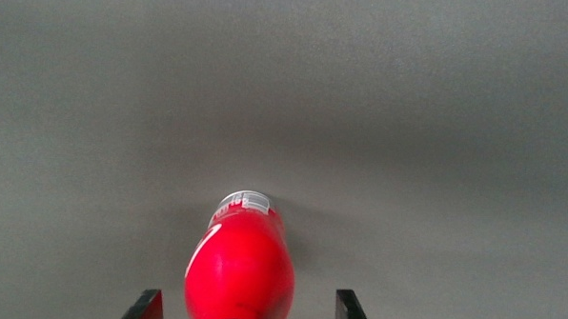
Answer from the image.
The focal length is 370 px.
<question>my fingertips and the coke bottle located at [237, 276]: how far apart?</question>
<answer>About 2.4 cm straight-line.</answer>
